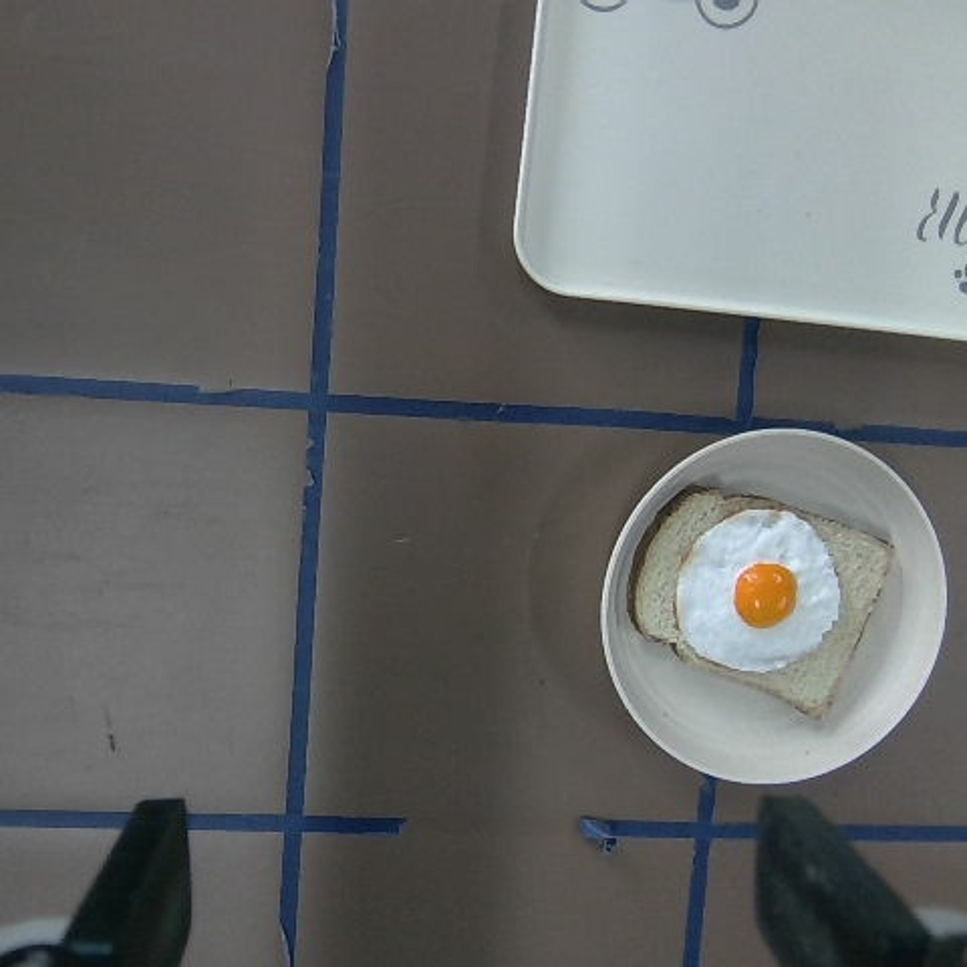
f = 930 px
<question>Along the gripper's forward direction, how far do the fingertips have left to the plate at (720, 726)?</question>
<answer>36.6 cm forward.</answer>
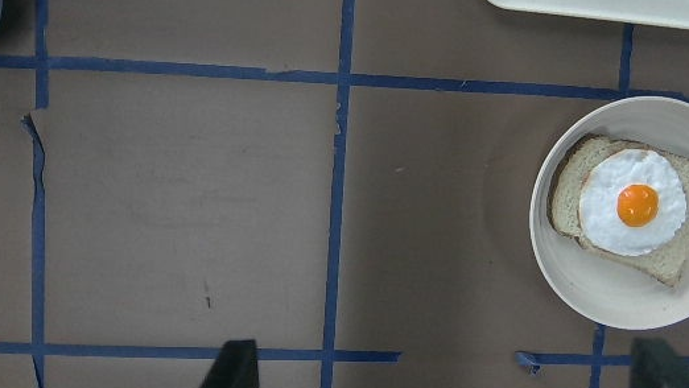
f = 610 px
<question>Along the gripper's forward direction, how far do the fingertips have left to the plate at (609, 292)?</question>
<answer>36.5 cm forward.</answer>
